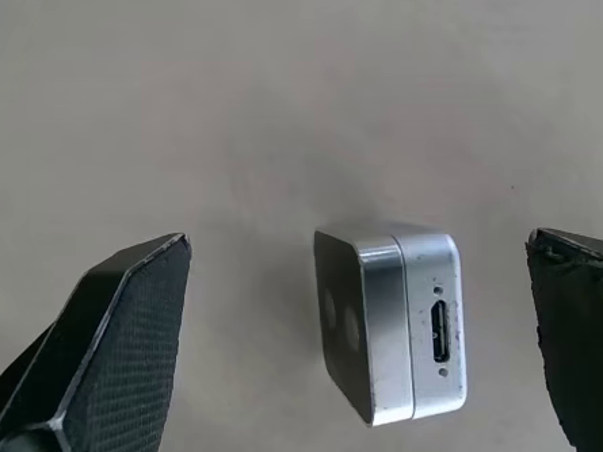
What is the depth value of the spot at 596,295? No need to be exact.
About 8 cm.
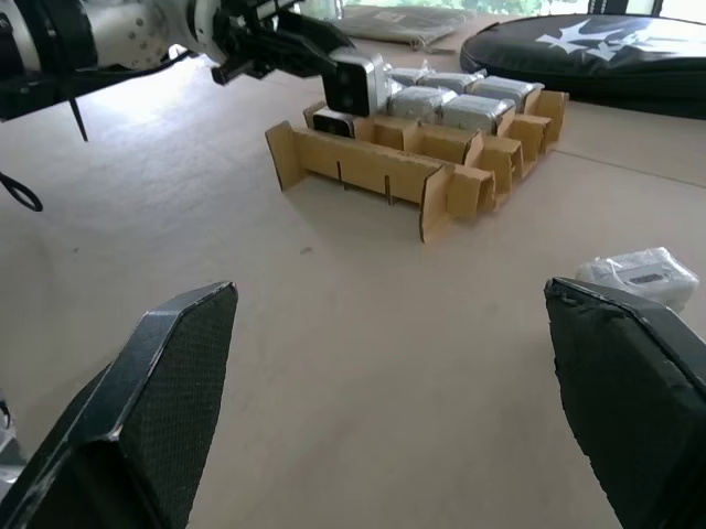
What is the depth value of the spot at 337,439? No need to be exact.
About 18 cm.
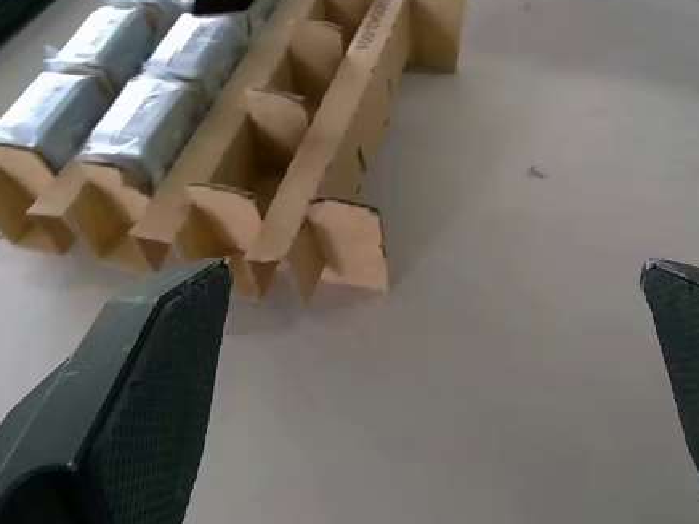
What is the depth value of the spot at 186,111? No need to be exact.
About 24 cm.
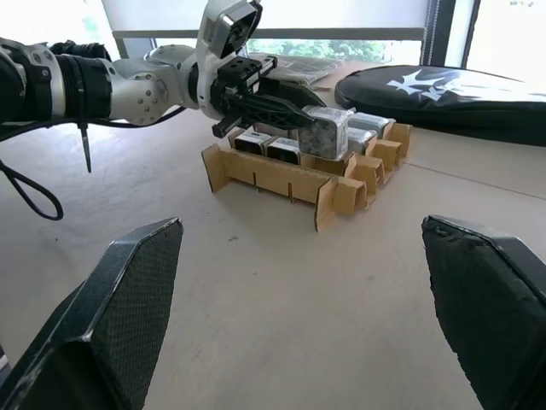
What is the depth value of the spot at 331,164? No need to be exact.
About 34 cm.
